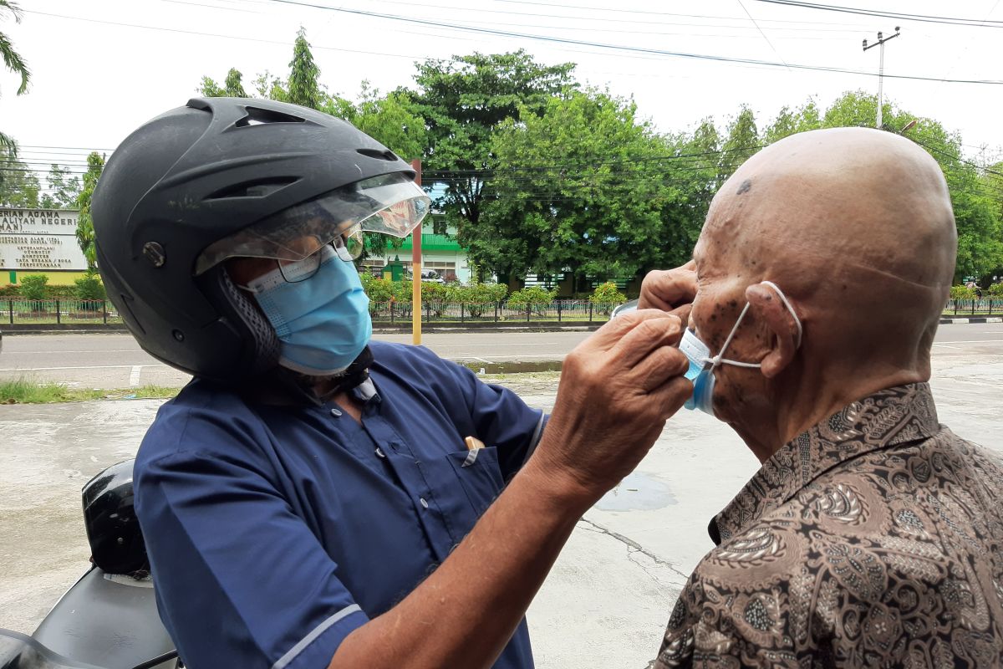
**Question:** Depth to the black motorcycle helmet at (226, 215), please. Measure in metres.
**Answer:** 0.797 m

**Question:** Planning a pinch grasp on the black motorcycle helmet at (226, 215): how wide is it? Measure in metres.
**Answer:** 0.251 m

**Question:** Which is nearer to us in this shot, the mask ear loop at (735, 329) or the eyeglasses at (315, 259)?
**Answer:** the mask ear loop

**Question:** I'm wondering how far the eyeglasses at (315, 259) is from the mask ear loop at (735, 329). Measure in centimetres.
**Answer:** 41.2 cm

